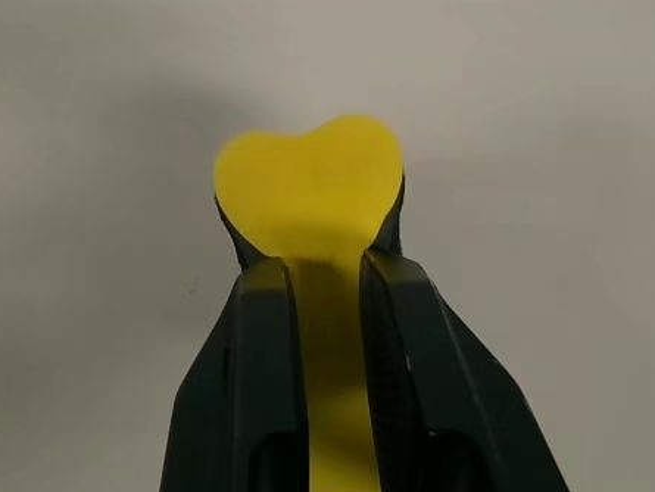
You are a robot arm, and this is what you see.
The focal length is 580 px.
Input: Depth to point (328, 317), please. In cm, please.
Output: 10
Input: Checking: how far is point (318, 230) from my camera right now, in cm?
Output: 10
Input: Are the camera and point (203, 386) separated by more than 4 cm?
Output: Yes.
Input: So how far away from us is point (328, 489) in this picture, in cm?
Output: 10
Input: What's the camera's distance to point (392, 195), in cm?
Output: 10
